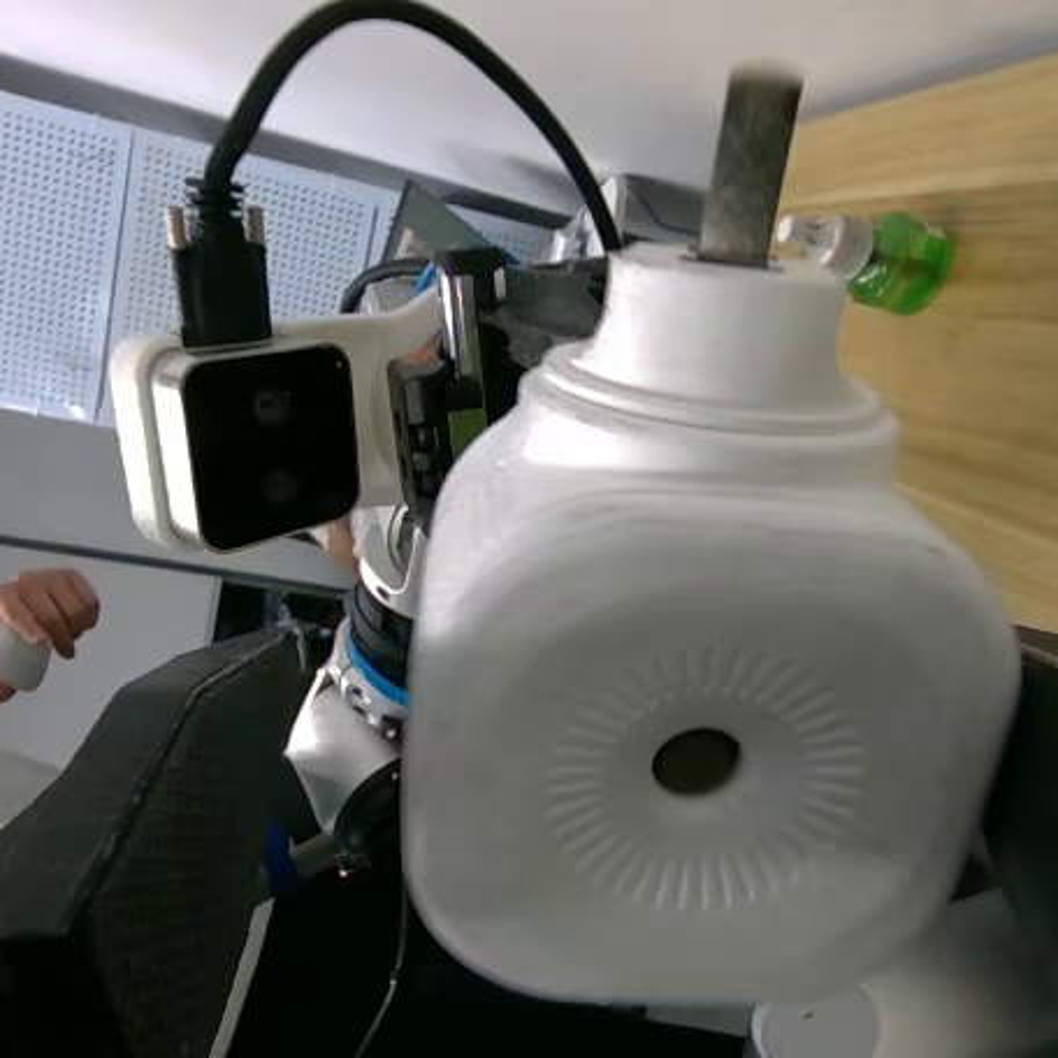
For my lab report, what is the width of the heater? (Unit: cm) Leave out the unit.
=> 5.6
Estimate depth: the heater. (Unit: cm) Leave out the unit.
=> 8.1
